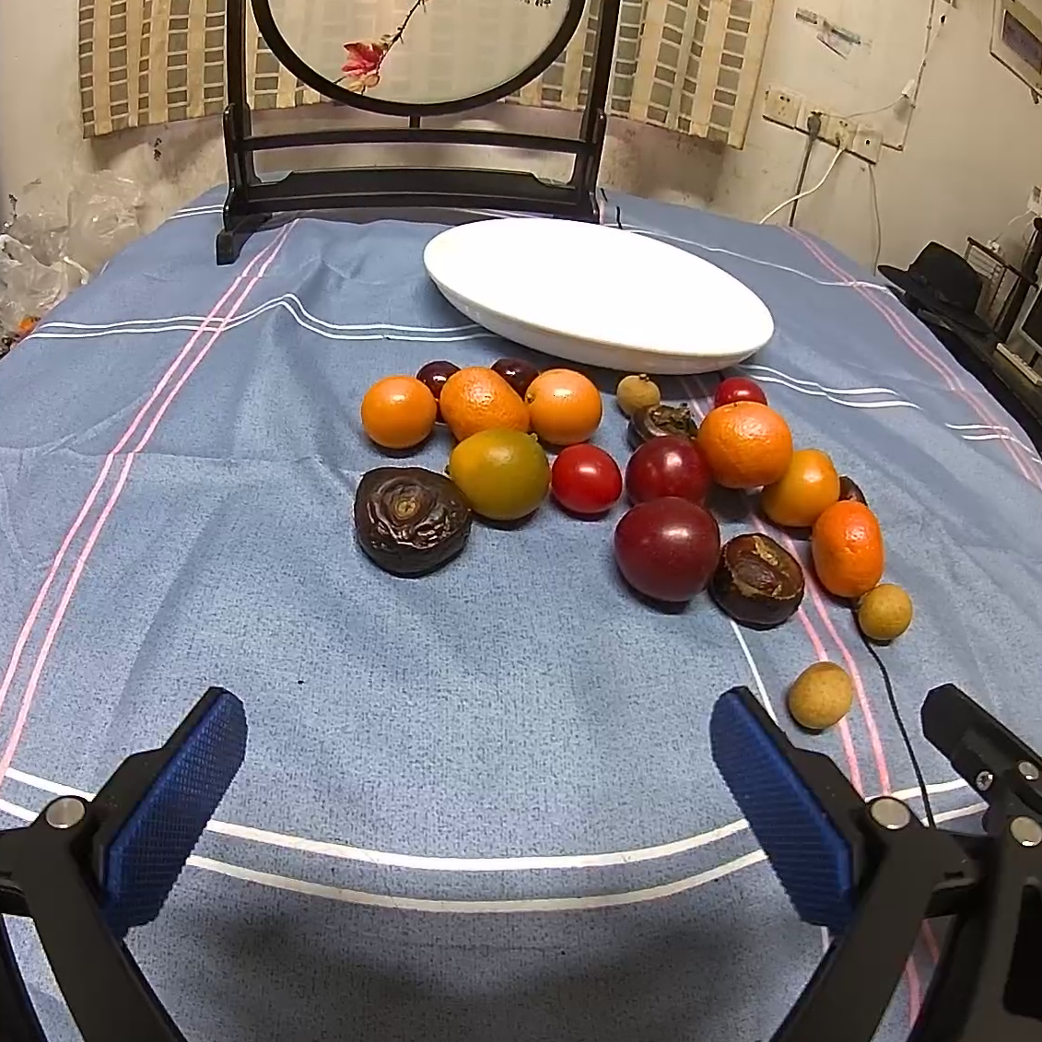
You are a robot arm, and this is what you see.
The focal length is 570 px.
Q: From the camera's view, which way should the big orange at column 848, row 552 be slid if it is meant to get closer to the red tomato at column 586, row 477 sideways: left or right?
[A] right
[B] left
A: [B] left
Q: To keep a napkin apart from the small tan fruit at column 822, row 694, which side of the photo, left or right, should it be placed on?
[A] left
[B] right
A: [A] left
